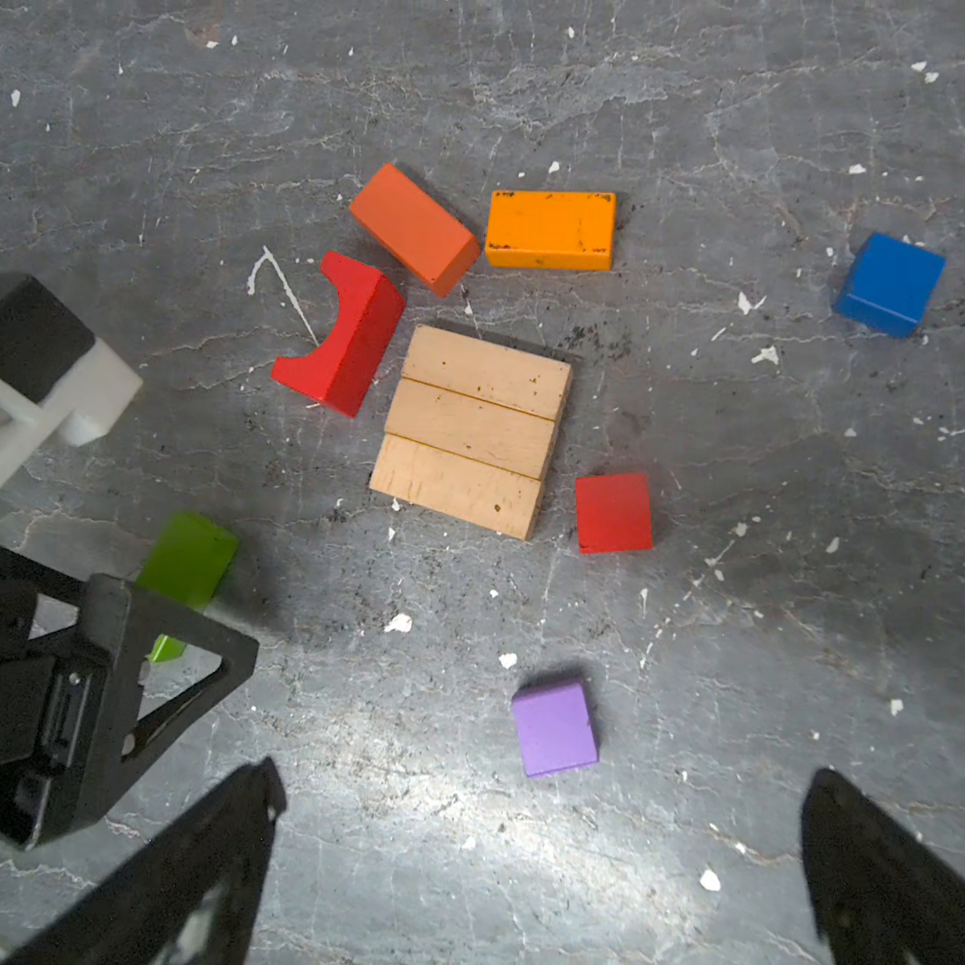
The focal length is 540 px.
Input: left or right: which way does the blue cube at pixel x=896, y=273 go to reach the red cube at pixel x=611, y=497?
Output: left
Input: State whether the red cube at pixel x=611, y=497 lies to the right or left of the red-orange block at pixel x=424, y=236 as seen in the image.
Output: right
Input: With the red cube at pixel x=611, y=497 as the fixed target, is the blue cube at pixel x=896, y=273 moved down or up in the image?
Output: down
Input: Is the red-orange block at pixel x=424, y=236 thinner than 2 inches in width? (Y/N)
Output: Y
